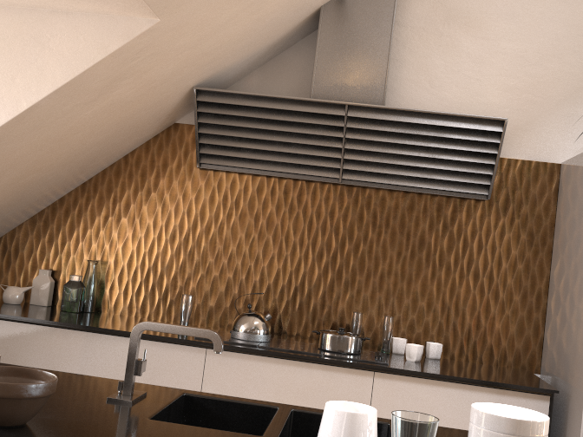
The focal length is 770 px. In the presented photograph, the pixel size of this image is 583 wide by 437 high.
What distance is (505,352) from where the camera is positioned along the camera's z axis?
12.9 ft

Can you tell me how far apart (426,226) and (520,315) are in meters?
0.65

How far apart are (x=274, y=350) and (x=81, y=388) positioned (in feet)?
4.48

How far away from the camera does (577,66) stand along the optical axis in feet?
13.1

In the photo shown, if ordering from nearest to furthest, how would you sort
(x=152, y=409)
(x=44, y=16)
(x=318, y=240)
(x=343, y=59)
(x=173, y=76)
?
1. (x=152, y=409)
2. (x=44, y=16)
3. (x=173, y=76)
4. (x=343, y=59)
5. (x=318, y=240)

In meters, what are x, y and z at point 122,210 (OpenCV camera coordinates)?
(-0.92, -0.05, 4.17)

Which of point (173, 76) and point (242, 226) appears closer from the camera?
point (173, 76)

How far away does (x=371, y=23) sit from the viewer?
3.79 meters

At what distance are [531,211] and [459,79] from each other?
0.79 metres

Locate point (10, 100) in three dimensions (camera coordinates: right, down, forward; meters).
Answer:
(-1.08, -0.46, 2.94)

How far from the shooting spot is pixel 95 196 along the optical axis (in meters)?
4.19

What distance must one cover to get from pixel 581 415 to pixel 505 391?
1.07 feet

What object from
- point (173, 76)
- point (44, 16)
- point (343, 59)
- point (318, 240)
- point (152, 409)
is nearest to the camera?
point (152, 409)

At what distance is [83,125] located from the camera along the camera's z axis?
3431mm

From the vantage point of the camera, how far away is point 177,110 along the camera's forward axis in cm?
401

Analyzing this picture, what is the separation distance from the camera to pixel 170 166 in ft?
13.7

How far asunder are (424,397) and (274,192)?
53.1 inches

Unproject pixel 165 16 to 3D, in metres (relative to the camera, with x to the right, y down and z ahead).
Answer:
(-0.48, -0.77, 2.89)

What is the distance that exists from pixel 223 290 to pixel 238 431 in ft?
5.97

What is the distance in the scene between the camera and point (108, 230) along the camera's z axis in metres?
4.17

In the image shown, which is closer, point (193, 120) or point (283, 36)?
point (283, 36)

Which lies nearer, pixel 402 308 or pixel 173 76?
pixel 173 76

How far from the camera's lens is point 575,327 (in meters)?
3.38
